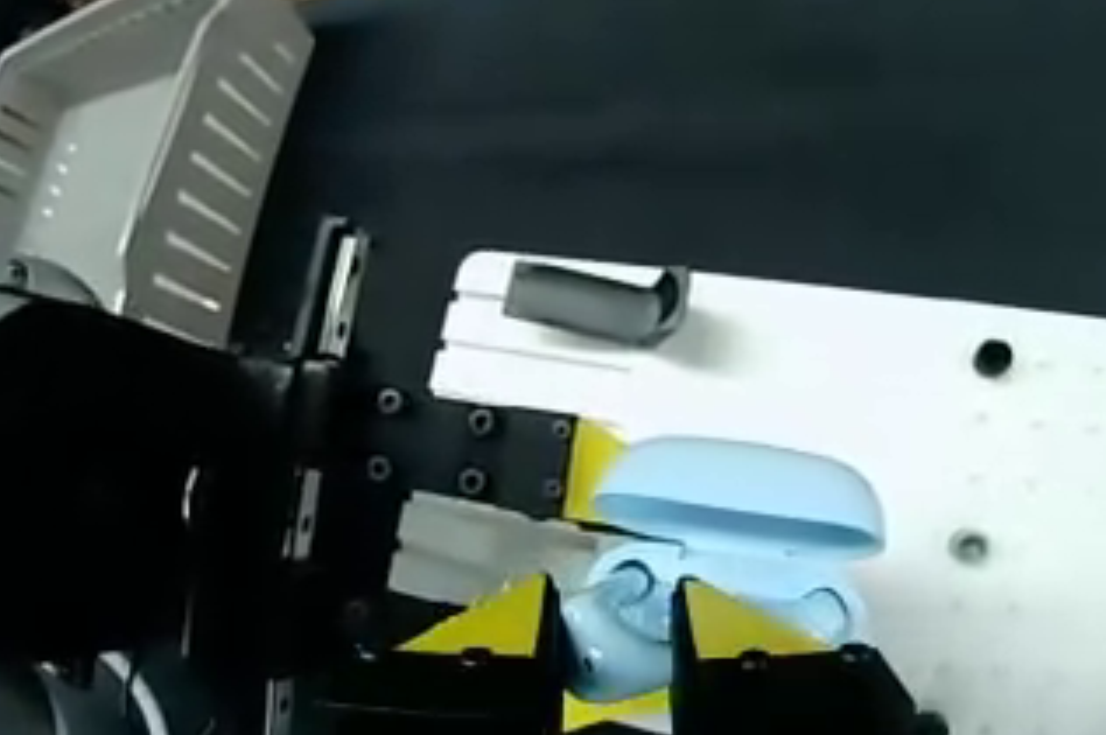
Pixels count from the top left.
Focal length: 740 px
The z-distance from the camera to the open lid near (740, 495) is 11 cm.
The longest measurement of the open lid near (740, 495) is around 4 cm.
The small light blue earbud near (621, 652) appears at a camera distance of 10 cm.
